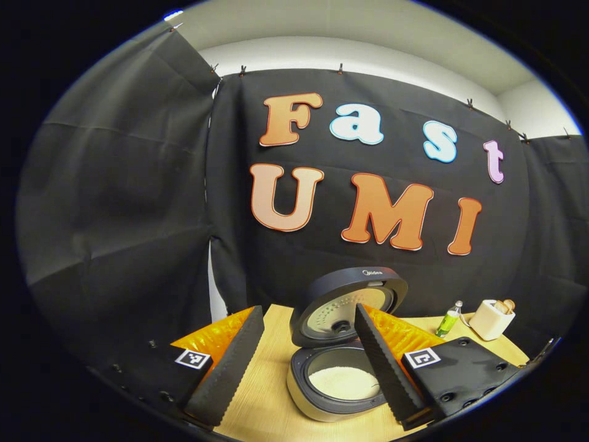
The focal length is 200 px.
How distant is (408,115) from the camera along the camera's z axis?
0.665 m

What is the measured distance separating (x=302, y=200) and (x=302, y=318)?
1.953 feet

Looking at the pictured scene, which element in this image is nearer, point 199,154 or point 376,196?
point 376,196

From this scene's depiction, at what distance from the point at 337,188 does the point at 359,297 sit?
55.7 cm

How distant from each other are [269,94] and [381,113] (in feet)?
1.831

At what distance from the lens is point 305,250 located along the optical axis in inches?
33.04

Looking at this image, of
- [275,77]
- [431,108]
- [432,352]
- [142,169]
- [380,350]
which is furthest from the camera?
[275,77]

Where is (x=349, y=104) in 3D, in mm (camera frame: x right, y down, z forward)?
(243, -613, 726)

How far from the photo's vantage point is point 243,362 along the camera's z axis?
9.0 cm

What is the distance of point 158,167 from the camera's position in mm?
586

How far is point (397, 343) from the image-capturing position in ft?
0.261

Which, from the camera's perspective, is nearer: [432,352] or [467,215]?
[432,352]

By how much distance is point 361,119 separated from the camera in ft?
2.371

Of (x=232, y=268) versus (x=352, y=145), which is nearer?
(x=352, y=145)

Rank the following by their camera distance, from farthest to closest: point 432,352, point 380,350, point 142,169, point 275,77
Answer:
point 275,77 → point 142,169 → point 380,350 → point 432,352

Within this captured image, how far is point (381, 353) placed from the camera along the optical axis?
76mm

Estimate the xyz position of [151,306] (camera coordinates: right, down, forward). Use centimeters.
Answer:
(-54.5, 35.8, 52.0)

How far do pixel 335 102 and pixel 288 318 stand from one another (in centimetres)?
109.8

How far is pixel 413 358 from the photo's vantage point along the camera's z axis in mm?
57

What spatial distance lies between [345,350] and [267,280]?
641mm

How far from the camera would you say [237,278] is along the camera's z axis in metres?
1.004

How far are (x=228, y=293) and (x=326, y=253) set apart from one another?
64.0 centimetres

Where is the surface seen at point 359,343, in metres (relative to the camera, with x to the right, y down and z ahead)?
(0.153, 0.339, 0.370)
